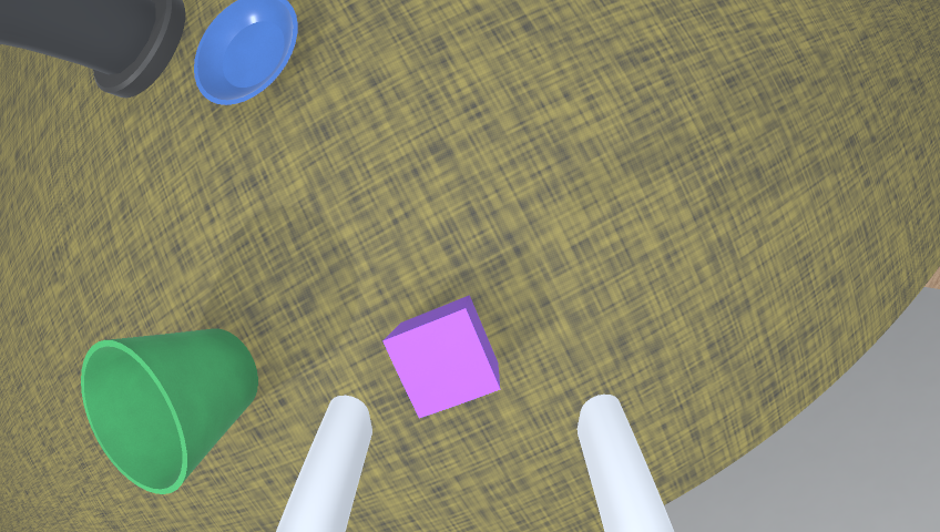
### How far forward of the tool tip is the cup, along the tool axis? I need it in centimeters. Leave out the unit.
3.5

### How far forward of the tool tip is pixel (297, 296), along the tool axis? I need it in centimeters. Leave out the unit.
11.0

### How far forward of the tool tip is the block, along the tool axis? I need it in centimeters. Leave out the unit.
6.4

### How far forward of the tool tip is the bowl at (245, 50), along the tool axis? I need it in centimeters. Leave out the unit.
15.2

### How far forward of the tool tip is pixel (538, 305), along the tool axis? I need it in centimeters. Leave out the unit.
10.5

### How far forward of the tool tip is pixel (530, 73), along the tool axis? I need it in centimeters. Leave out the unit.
14.1

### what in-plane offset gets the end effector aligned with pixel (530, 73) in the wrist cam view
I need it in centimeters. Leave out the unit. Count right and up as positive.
[+3.0, +10.5]

